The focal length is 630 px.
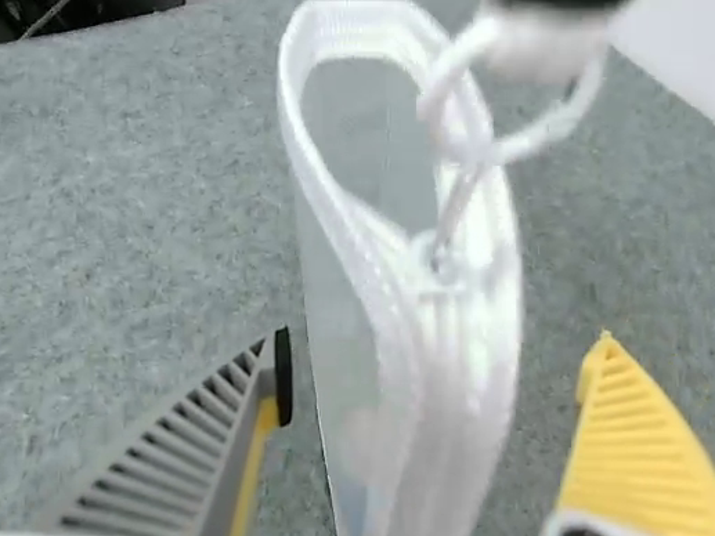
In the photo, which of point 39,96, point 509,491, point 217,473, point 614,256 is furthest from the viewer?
point 614,256

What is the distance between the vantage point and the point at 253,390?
11.0 centimetres

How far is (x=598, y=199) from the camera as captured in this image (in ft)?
1.55

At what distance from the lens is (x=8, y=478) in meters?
0.26

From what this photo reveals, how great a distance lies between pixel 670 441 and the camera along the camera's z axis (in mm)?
102

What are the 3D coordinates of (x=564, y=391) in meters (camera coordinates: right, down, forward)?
(0.115, 0.069, 0.360)

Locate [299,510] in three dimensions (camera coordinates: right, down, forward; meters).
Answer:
(-0.026, 0.107, 0.281)

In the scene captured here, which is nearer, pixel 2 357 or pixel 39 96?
pixel 2 357

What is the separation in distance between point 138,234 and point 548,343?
9.58 inches

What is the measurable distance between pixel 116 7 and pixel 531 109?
117.2 centimetres

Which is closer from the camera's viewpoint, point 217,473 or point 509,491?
point 217,473

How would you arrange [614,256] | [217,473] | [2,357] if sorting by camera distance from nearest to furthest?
[217,473] → [2,357] → [614,256]

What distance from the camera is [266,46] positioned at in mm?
473

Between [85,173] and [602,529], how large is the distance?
348 mm

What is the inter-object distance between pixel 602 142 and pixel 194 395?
482mm

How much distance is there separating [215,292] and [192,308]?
0.02 metres

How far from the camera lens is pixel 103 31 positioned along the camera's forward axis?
1.432 feet

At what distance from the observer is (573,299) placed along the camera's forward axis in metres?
0.41

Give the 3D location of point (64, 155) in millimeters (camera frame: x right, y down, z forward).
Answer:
(-173, -66, 363)

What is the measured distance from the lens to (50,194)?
34.4cm

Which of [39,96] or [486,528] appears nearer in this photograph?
[486,528]

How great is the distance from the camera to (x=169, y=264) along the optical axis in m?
0.34

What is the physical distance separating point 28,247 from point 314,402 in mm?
169
